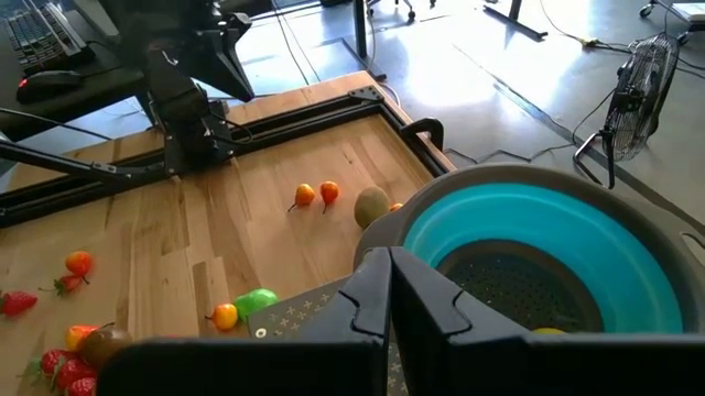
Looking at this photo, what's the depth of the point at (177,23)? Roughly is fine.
Approximately 35 cm
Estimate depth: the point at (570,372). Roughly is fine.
Approximately 3 cm
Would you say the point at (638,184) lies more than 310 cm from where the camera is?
No
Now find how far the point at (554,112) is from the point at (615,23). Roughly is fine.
Approximately 144 cm
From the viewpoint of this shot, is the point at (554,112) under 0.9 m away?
No
